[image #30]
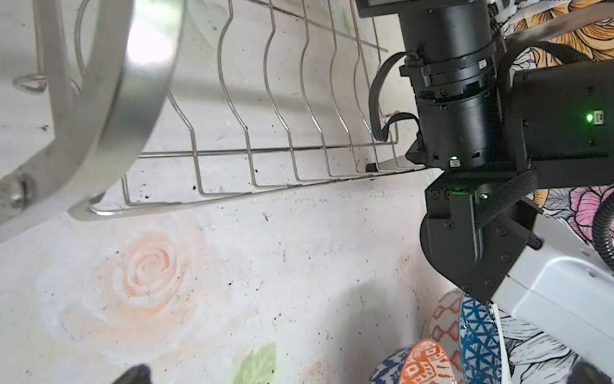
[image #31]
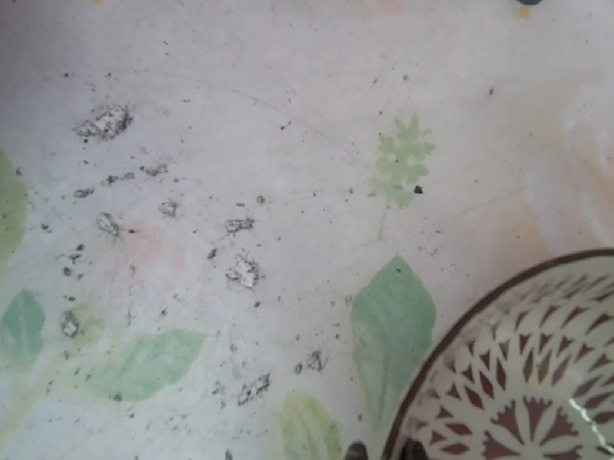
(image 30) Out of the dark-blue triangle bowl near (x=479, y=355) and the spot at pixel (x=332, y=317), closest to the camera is the spot at pixel (x=332, y=317).
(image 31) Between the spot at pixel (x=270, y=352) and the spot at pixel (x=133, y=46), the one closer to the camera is the spot at pixel (x=270, y=352).
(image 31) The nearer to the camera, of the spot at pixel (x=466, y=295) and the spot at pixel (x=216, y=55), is the spot at pixel (x=466, y=295).
